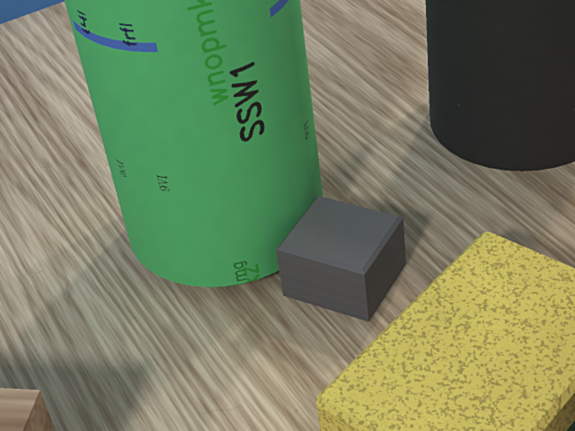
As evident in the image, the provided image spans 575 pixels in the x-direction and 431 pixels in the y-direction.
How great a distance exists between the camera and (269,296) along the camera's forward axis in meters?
0.406

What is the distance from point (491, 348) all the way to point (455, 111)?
0.427 feet

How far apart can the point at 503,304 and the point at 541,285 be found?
15 millimetres

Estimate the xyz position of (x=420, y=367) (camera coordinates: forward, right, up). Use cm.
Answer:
(34.0, 4.1, -4.6)

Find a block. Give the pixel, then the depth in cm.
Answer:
[342,257], 38.1 cm

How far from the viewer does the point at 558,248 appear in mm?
409

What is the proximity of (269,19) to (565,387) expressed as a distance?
0.470 feet

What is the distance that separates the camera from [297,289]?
1.304ft

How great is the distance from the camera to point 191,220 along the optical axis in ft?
1.262

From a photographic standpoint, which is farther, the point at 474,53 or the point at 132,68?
the point at 474,53

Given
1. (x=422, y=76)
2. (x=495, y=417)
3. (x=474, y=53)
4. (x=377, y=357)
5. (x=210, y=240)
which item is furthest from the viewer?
(x=422, y=76)

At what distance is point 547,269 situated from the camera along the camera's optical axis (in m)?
0.366

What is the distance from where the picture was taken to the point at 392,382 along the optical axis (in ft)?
1.105

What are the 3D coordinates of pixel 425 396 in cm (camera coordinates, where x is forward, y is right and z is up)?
(33.1, 4.1, -5.4)

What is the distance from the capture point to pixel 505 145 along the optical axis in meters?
0.438

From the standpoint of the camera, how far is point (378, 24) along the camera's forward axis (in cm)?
54.2

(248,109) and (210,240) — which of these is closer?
(248,109)

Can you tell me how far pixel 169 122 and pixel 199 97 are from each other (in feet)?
0.046
